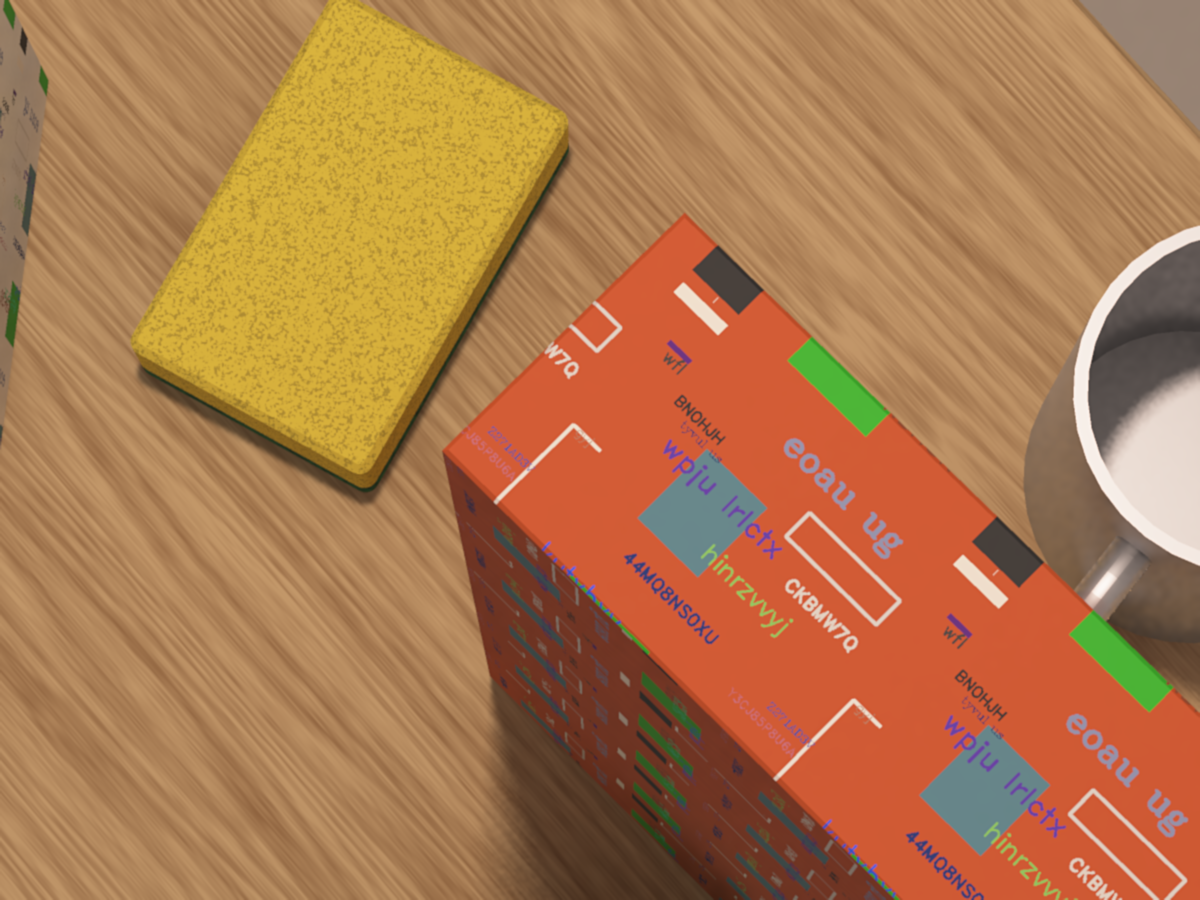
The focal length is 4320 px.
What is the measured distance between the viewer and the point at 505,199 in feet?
3.408

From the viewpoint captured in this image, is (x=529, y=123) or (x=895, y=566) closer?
(x=895, y=566)

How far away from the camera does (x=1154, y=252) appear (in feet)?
3.118

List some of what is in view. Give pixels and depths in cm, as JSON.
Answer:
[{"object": "sponge", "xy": [352, 242], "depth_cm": 103.7}]

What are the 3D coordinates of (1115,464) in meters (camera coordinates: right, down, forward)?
(0.126, 0.004, 1.054)

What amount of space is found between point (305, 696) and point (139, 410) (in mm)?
82

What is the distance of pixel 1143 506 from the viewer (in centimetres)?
105.2

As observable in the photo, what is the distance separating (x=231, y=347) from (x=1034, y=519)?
0.198 m

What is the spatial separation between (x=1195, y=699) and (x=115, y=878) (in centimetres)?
26.5

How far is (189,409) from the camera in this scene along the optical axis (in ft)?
3.480

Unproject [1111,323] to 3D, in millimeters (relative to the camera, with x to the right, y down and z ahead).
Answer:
(119, -29, 1004)

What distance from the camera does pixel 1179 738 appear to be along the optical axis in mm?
726

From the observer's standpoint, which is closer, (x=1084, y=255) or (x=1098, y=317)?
(x=1098, y=317)

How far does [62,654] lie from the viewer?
3.446ft

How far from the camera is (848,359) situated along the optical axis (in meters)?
1.063

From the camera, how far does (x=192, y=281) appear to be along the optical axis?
1035 millimetres

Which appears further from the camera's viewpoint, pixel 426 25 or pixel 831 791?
pixel 426 25

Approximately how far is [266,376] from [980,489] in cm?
17.7
